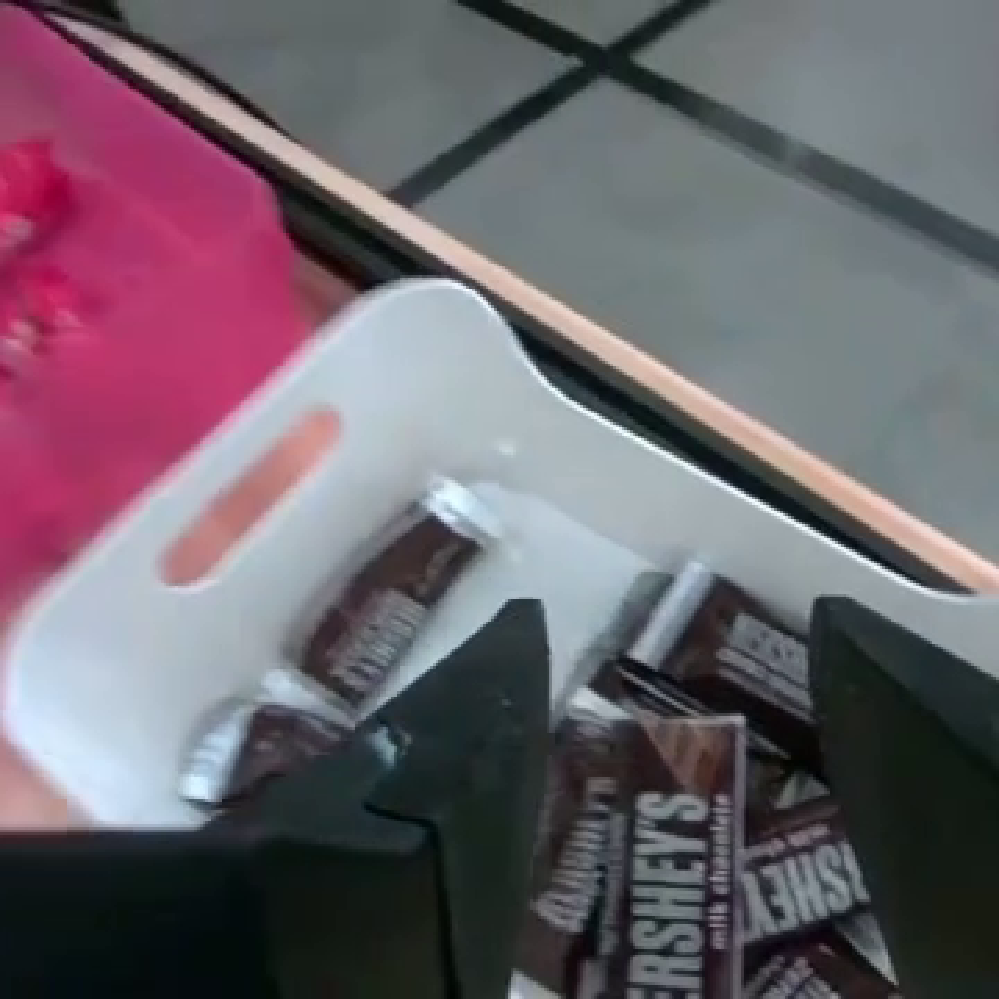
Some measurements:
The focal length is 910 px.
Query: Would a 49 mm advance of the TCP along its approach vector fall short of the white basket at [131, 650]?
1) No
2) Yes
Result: 2) Yes
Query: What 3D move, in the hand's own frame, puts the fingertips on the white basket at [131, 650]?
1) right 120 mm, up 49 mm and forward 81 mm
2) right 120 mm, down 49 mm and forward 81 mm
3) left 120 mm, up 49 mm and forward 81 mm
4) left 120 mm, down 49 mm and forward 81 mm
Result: 4) left 120 mm, down 49 mm and forward 81 mm
